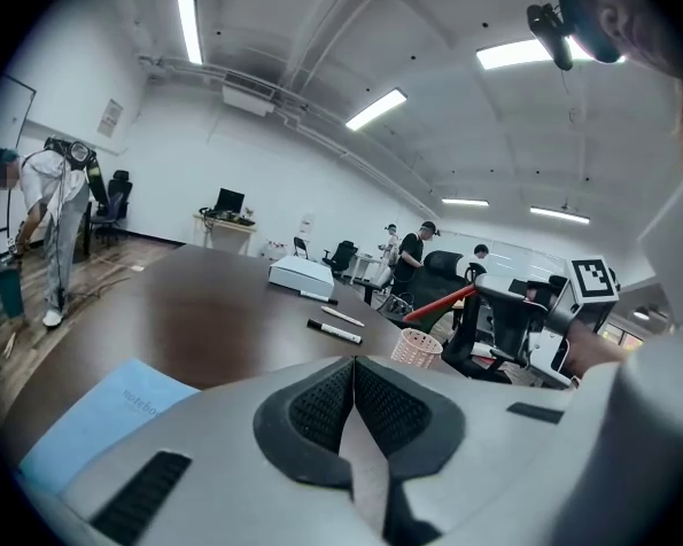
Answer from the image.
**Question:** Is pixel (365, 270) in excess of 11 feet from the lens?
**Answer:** yep

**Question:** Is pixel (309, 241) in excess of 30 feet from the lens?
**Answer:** nope

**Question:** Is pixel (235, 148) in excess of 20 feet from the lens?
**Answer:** nope

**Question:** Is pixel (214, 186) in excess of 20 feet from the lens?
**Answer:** nope

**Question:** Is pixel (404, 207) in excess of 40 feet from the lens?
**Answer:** nope

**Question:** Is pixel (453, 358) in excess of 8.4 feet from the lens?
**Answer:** nope

